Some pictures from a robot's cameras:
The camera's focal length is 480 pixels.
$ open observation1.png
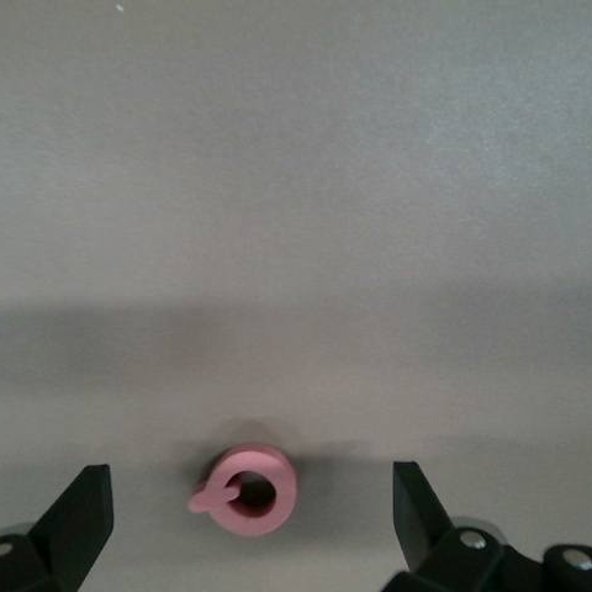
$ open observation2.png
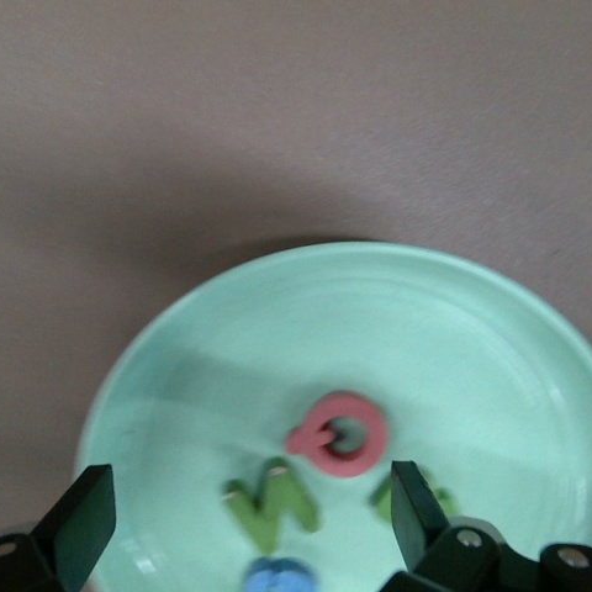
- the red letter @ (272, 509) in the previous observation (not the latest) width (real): 3 cm
